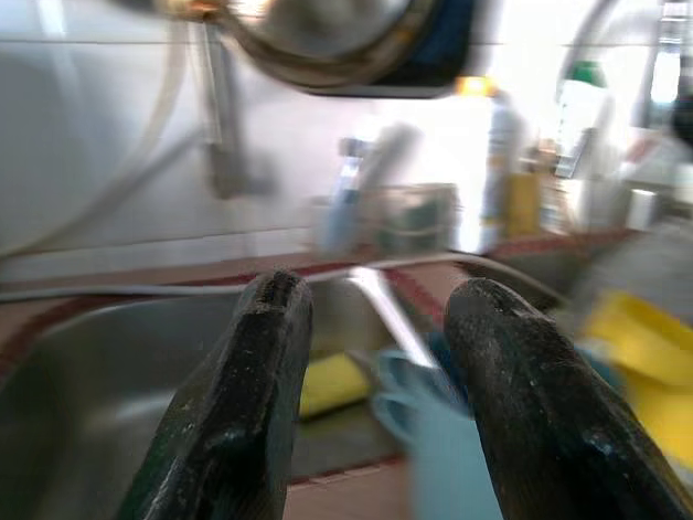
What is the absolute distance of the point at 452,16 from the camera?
21.54 inches

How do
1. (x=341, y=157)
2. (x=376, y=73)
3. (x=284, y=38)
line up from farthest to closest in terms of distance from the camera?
(x=341, y=157), (x=376, y=73), (x=284, y=38)

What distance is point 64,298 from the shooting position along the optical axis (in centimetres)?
50.2

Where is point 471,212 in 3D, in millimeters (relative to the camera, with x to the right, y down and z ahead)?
(167, -64, 592)

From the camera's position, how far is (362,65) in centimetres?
53.4

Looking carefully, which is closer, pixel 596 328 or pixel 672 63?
pixel 596 328

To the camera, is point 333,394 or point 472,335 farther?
point 333,394

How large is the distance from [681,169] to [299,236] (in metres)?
0.612

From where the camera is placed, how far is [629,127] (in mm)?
734

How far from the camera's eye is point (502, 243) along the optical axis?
25.78 inches

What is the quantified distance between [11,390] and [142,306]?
0.512ft

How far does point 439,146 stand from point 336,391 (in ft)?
1.162

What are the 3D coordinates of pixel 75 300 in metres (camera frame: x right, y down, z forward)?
(-0.309, 0.047, 0.502)

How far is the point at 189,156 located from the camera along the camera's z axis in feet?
1.837

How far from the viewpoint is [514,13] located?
24.48 inches

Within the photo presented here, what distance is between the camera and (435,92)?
60.4cm

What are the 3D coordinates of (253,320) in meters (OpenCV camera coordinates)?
(-0.015, 0.010, 0.073)

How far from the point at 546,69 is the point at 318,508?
672 millimetres

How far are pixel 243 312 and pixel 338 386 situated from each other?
503 millimetres

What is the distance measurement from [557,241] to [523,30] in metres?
0.312

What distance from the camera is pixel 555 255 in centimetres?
66.2

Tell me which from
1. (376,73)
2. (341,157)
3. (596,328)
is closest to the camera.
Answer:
(596,328)
